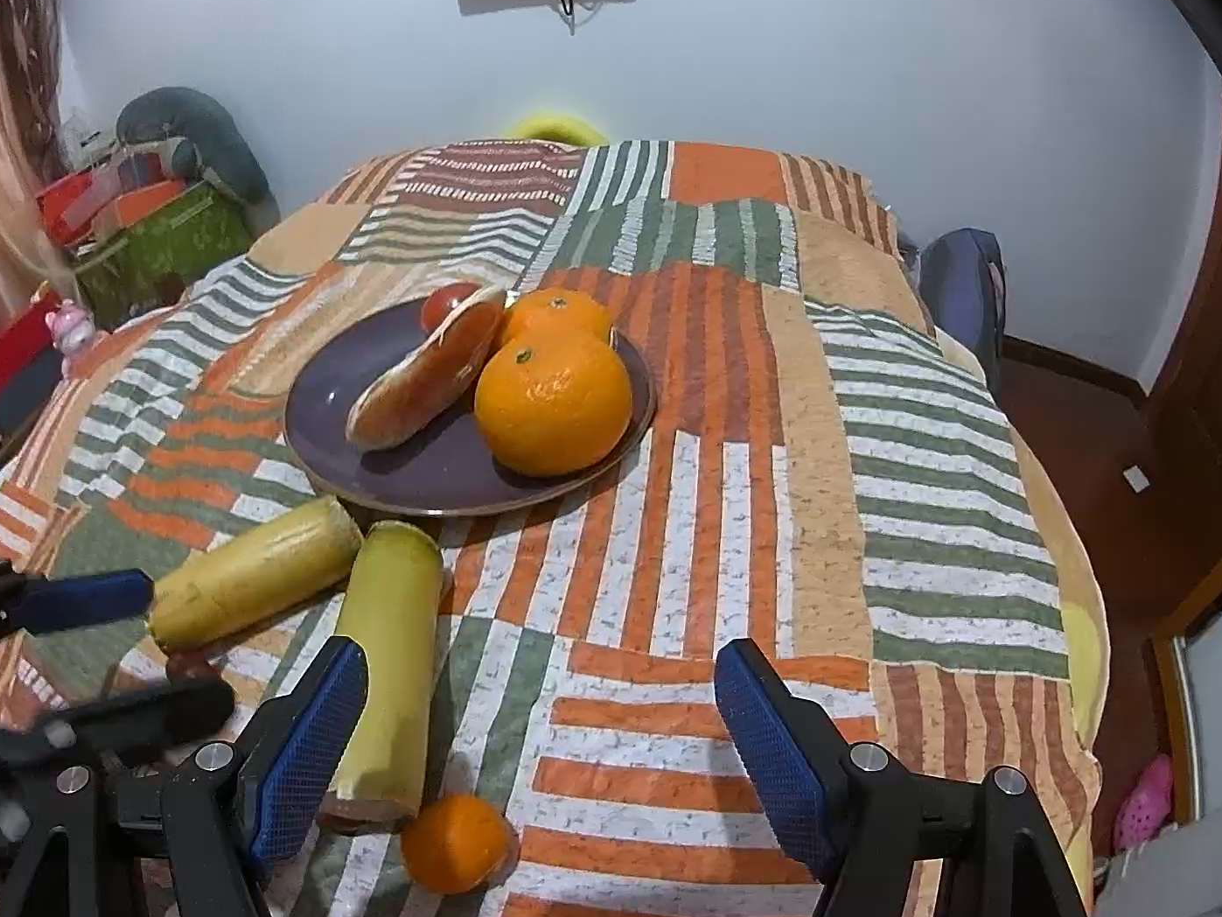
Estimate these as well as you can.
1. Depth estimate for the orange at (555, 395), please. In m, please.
around 0.205 m
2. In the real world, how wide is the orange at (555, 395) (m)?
around 0.065 m
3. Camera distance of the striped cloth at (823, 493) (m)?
around 0.223 m
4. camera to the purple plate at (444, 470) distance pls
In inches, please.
around 9.9 in
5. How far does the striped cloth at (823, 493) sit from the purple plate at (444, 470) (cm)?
around 17.6 cm
